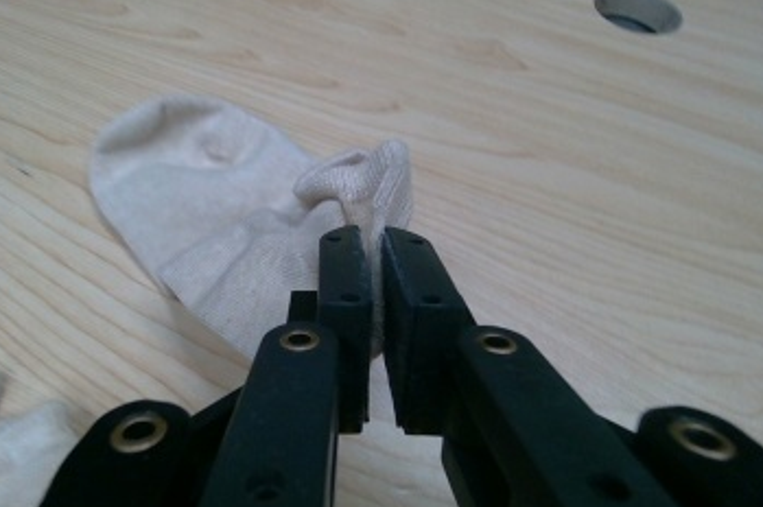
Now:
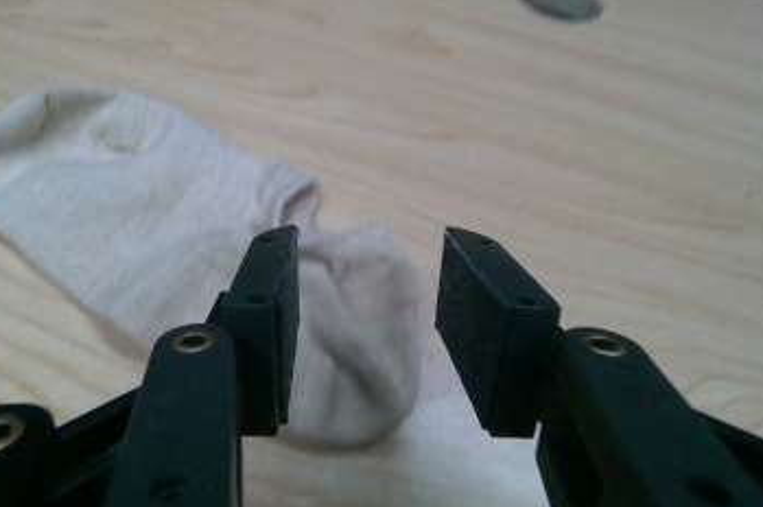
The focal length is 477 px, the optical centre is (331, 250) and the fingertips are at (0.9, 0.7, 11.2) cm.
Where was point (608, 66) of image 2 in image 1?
[687, 81]
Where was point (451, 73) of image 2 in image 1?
[529, 88]
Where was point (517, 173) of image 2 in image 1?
[593, 194]
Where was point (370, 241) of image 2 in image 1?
[454, 256]
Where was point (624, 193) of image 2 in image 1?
[700, 217]
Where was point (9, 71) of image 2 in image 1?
[115, 81]
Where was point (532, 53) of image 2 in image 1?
[609, 67]
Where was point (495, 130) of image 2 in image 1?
[572, 149]
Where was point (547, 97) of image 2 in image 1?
[624, 114]
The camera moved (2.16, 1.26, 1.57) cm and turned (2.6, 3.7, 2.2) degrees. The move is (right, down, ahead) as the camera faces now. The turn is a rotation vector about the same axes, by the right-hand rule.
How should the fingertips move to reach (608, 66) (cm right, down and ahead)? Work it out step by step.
Same point in image 1: (687, 81)
Lens distortion: small
Without the rotation = (687, 81) rotated by (-2.6, -3.7, -2.2) degrees = (631, 100)
Disparity in y = 100 - 66 = 34 px
Pixels from centre = 100 - 250 = -150 px
Depth = (focal length * move down - pixels from centre * move ahead) / disparity = (477 * 1.26 - (-150) * 1.57) / 34 = (601.02 - (-235.5)) / 34 = 836.52 / 34 = 24.6 cm
Right of the camera ≈ 14.5 cm
Down from the camera ≈ -9.6 cm
From the fingertips = (right, down, depth) - fingertips = (14.5, -9.6, 24.6) - (0.9, 0.7, 11.2) = (13.6, -10.3, 13.4) cm
Between the fingers? no
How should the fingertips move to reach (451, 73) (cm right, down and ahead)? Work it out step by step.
Same point in image 1: (529, 88)
Lens distortion: small
Without the rotation = (529, 88) rotated by (-2.6, -3.7, -2.2) degrees = (486, 109)
Disparity in y = 109 - 73 = 36 px
Pixels from centre = 109 - 250 = -141 px
Depth = (focal length * move down - pixels from centre * move ahead) / disparity = (477 * 1.26 - (-141) * 1.57) / 36 = (601.02 - (-221.37)) / 36 = 822.39 / 36 = 22.8 cm
Right of the camera = (x - centre x) * depth / focal length = (451 - 331) * 22.8 / 477 = 5.7 cm
Down from the camera = (y - centre y) * depth / focal length = (73 - 250) * 22.8 / 477 = -8.5 cm
From the fingertips = (right, down, depth) - fingertips = (5.7, -8.5, 22.8) - (0.9, 0.7, 11.2) = (4.8, -9.2, 11.6) cm
Between the fingers? no
